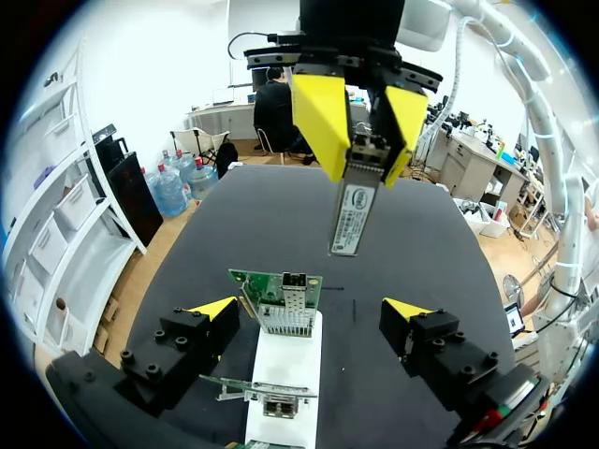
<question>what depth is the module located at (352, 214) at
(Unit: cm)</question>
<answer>7.7 cm</answer>
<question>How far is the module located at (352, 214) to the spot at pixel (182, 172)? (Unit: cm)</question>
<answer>187.6 cm</answer>
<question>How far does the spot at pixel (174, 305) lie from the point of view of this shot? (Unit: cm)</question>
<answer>24.0 cm</answer>
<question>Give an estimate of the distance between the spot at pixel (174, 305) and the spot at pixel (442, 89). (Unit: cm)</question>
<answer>333.2 cm</answer>
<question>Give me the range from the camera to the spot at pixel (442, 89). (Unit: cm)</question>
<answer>176.5 cm</answer>
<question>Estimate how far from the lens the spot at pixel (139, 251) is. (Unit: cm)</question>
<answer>113.4 cm</answer>
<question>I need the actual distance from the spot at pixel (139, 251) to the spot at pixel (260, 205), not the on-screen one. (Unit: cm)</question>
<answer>145.0 cm</answer>
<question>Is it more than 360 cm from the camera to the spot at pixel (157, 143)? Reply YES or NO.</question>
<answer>NO</answer>
